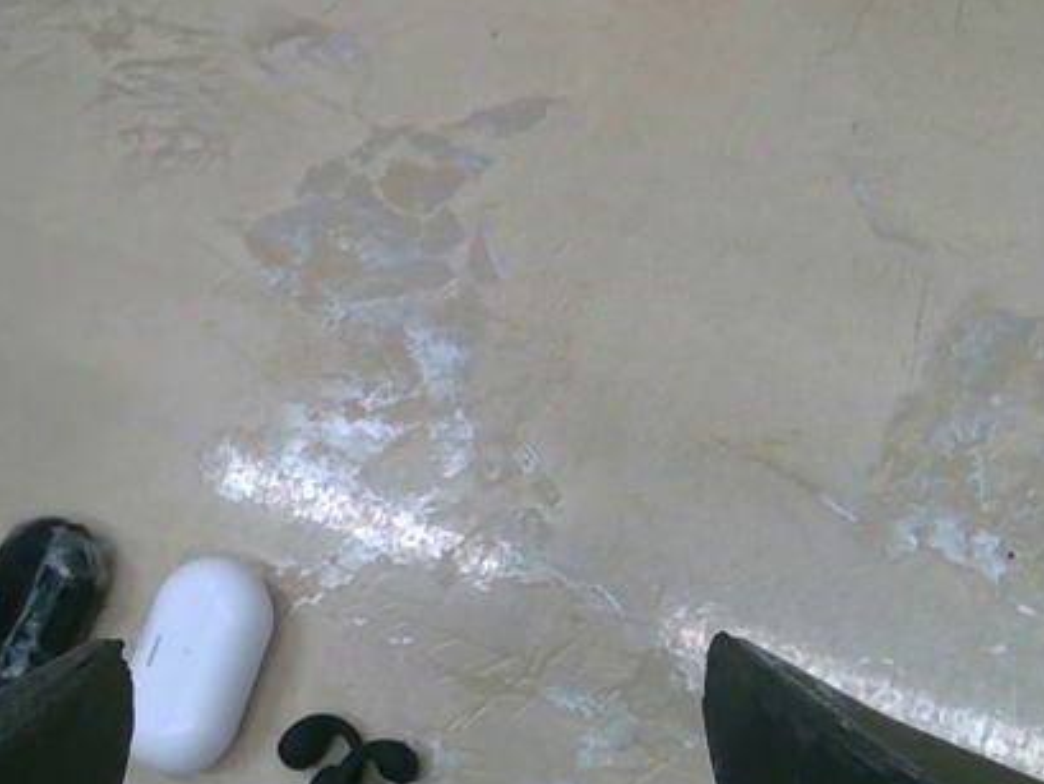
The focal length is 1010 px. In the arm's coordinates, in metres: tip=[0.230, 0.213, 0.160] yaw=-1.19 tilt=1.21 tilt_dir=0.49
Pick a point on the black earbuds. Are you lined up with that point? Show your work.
Black earbuds: pixel (350, 769)
Going straight down, the gripper lands at: (570, 760)
Gap right in the picture ~ -0.062 m
Gap up in the picture ~ -0.001 m
Picture right, in the arm's axes = (cos(yaw), sin(yaw)) = (cos(-1.19), sin(-1.19)) = (0.372, -0.928)
Picture up, in the arm's axes = (-sin(yaw), cos(yaw)) = (0.928, 0.372)
Move = gap right * picture right + gap up * picture up = -0.062 * (0.372, -0.928) + (-0.001) * (0.928, 0.372) = (-0.024, 0.057) m
New position = tip + move = (0.230, 0.213) + (-0.024, 0.057) = (0.206, 0.270) m
Distance to move = sqrt((-0.024)**2 + 0.057**2) = 0.062 m
Lined up (within 0.02 m)? 0.062 >= 0.02, so no
